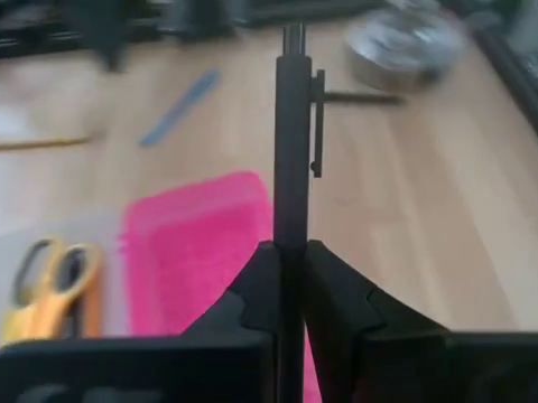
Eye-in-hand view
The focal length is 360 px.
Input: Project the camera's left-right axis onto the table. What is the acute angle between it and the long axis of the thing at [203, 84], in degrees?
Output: 62 degrees
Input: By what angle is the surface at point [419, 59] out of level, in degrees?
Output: 18 degrees
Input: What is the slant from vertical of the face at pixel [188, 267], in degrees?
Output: 90 degrees
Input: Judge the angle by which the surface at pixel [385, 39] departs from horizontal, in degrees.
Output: 17 degrees
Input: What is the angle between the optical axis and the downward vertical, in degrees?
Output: 35 degrees
